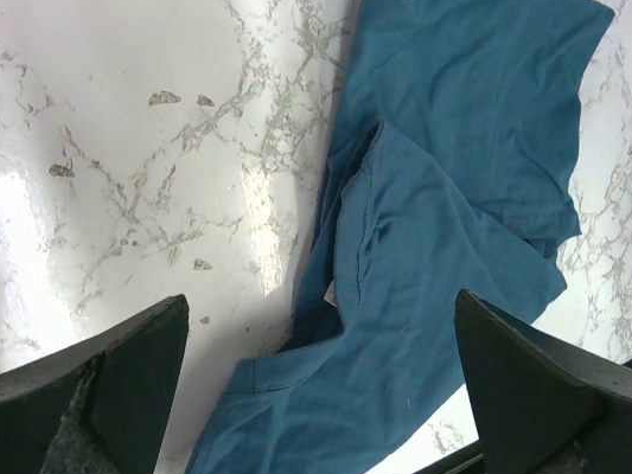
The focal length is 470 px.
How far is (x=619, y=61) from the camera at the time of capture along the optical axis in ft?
1.276

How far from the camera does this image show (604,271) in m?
0.437

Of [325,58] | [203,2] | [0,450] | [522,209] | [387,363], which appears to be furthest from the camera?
[522,209]

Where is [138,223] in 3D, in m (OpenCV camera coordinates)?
(-0.094, -0.007, 0.247)

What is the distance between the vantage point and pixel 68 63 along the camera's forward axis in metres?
0.221

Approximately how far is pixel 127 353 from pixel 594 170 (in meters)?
0.422

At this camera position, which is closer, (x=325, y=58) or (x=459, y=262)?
(x=325, y=58)

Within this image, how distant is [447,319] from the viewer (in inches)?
12.48

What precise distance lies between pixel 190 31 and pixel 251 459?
0.236 meters

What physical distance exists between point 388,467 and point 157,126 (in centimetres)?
30.2

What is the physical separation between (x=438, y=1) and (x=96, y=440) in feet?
0.932

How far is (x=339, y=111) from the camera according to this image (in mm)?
271

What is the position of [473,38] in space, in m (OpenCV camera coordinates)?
(0.100, -0.126, 0.293)

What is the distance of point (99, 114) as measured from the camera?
0.230 m

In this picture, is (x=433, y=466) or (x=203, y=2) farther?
(x=433, y=466)

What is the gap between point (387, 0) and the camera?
0.257 m

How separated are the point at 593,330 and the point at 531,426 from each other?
1.399 feet

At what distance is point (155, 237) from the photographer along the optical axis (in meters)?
0.253

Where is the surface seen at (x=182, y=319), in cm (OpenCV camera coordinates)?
(-4.1, 2.5, 14.3)

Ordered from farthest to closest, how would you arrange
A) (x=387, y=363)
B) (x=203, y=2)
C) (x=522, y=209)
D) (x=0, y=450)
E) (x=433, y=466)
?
(x=433, y=466), (x=522, y=209), (x=387, y=363), (x=203, y=2), (x=0, y=450)

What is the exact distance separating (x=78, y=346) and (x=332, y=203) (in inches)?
7.63

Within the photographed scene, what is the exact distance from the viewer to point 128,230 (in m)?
0.246

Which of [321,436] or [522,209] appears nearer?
[321,436]
